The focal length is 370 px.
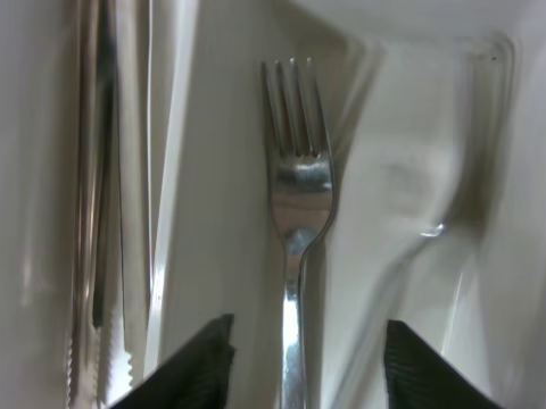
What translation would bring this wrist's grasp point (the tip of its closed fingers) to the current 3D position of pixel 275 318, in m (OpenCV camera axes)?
(-0.006, 0.012, 0.057)

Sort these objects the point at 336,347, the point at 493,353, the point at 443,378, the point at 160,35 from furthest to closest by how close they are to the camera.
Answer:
the point at 160,35
the point at 336,347
the point at 493,353
the point at 443,378

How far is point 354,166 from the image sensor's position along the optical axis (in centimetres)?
13.5

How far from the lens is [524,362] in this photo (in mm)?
77

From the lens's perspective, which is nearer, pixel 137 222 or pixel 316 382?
pixel 316 382

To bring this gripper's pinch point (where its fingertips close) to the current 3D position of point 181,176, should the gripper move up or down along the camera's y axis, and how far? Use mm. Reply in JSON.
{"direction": "up", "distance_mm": 43}

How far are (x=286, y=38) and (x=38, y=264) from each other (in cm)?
15.2

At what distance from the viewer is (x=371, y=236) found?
0.13m

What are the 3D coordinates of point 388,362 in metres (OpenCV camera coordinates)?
(0.028, 0.038, 0.087)

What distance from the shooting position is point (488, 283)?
4.57 inches

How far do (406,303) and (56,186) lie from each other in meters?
0.16

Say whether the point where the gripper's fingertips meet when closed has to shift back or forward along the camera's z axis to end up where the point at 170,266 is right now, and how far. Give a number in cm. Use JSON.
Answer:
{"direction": "forward", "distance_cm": 2.5}

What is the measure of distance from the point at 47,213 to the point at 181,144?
0.336ft

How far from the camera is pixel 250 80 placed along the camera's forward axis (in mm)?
128

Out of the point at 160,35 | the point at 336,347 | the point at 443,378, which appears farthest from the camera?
the point at 160,35

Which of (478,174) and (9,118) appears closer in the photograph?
(478,174)

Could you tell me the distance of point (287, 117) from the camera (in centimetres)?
13.6

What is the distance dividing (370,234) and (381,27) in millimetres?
72

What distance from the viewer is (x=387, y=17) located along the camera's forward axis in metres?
0.11

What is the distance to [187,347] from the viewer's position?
77mm

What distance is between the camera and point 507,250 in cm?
11.0

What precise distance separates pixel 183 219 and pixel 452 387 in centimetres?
8.8

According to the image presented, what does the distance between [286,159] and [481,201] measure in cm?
7.0

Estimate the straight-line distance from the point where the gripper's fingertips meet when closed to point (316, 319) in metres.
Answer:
0.05

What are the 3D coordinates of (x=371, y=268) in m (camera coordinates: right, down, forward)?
(0.037, 0.024, 0.135)

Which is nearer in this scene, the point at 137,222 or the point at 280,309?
the point at 280,309

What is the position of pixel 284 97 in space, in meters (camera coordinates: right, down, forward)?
(0.005, -0.039, 0.134)
